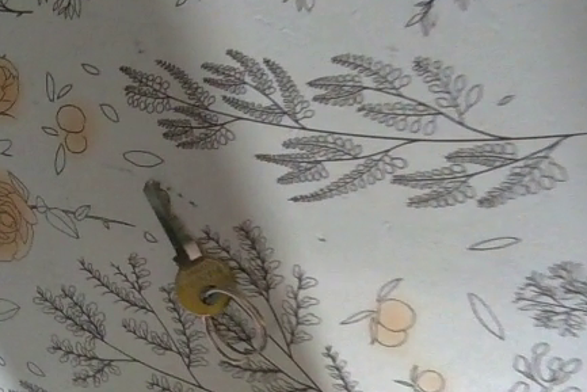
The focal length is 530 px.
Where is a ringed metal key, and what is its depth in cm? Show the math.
Position in the image: (206, 288)
Endpoints: (175, 289), (213, 259)
Apparent span = √((213 - 175)² + (289 - 259)²) = 48 px
Real span ≈ 1.3 cm
Depth = focal length × real span / apparent span = 530 × 1.3 / 48 = 14.4 cm
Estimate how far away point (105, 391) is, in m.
0.165
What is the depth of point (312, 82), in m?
0.126
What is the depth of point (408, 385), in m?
0.139
